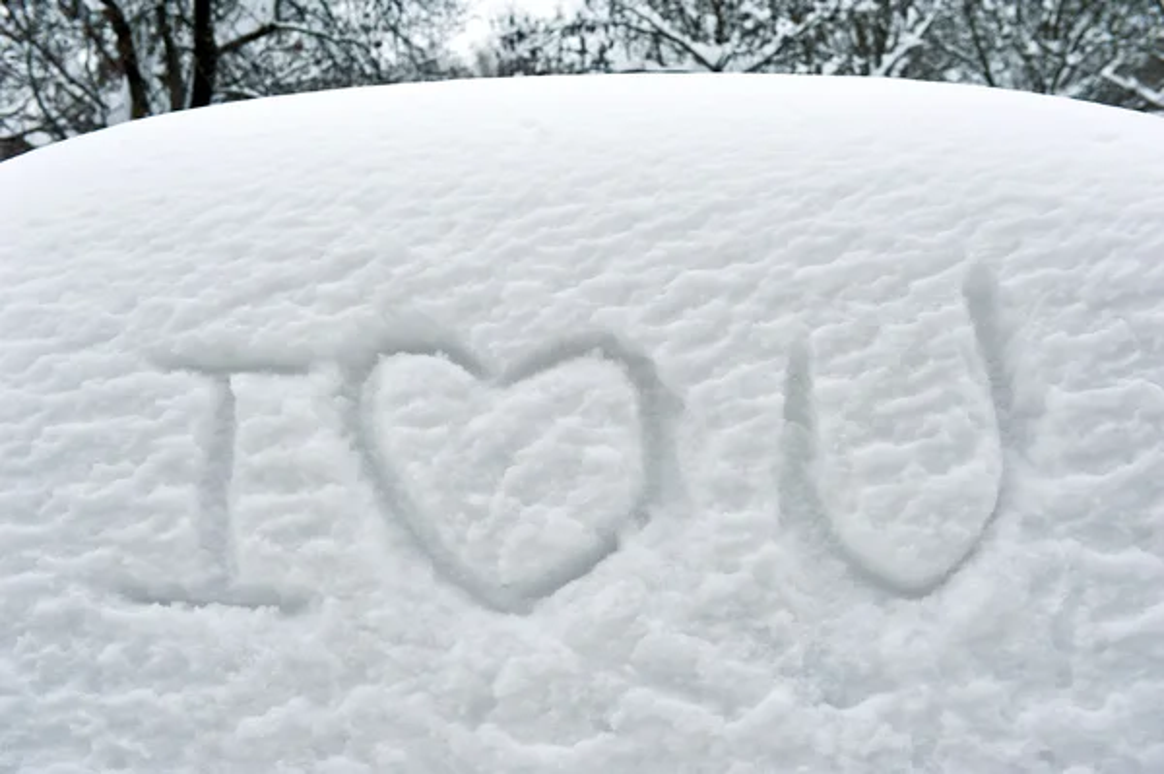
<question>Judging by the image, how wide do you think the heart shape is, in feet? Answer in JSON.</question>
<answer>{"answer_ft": 1.0}</answer>
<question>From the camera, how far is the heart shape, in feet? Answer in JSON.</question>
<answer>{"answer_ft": 5.1}</answer>
